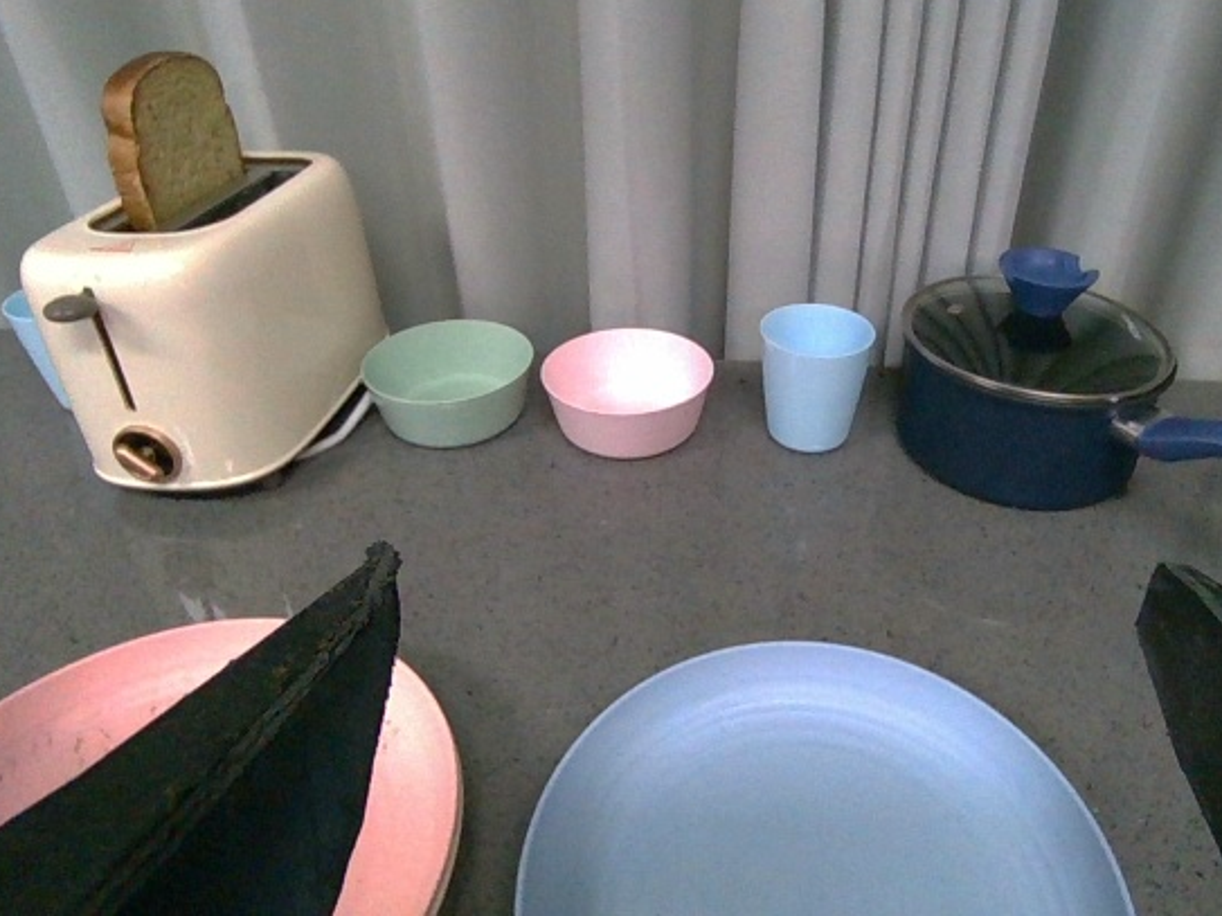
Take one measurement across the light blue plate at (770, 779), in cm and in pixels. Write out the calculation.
Real size: about 20.7 cm
Edge pixels: (552, 778), (1063, 778)
Size in the image = 1063 - 552 = 511 px
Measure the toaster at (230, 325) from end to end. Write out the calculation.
Real size: about 21.7 cm
Edge pixels: (64, 384), (374, 276)
Size in the image = sqrt((374 - 64)^2 + (384 - 276)^2) = 328 px
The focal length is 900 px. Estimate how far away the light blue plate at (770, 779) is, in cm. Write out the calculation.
Depth = focal length * real size / size in the image = 900 * 20.7 / 511 = 36.5 cm
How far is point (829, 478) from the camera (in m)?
0.587
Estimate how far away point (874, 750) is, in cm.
39.8
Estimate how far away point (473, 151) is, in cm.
64.9
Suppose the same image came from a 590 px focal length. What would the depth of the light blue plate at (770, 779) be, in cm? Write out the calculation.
Depth = focal length * real size / size in the image = 590 * 20.7 / 511 = 23.9 cm
